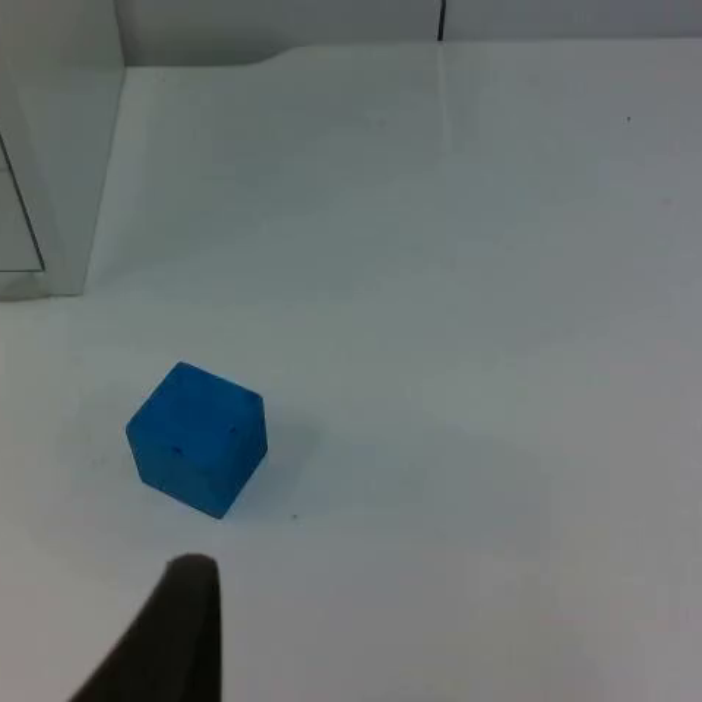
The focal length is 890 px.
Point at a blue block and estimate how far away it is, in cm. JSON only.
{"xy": [195, 435], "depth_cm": 42.0}
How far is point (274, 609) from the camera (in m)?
0.414
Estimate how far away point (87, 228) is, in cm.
57.7
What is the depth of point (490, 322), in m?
0.523
